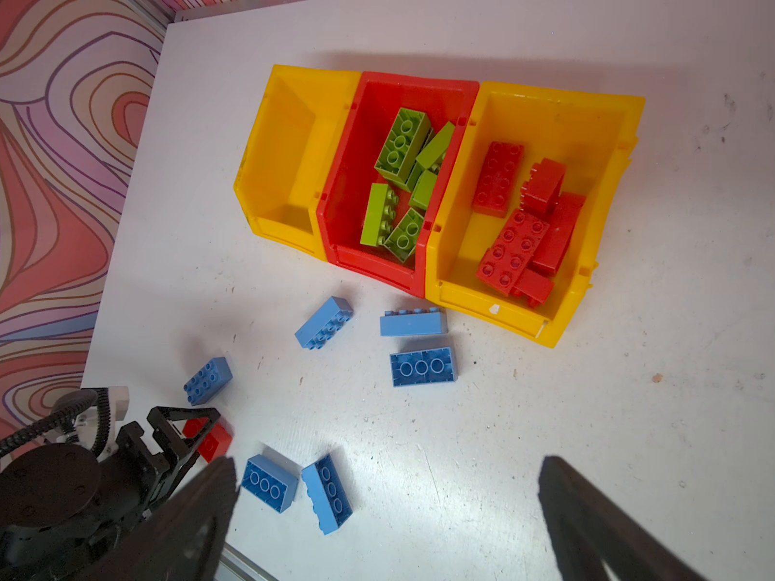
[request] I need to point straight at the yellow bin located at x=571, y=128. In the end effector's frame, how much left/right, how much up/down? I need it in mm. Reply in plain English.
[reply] The gripper should go 159mm right and 78mm up.
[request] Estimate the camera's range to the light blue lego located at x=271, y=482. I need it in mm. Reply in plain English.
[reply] That's 379mm.
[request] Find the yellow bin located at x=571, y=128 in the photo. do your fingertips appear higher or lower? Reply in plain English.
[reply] In the photo, the fingertips appear lower than the yellow bin located at x=571, y=128.
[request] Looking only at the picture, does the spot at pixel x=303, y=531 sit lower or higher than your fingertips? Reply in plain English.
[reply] In the picture, the spot at pixel x=303, y=531 appears lower than the fingertips.
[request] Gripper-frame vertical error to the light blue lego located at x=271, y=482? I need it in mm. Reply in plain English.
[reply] Moving 272mm down aligns it.
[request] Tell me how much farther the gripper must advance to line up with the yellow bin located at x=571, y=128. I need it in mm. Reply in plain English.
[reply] 235mm along the approach axis.
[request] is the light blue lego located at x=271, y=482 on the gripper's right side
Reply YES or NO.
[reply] NO
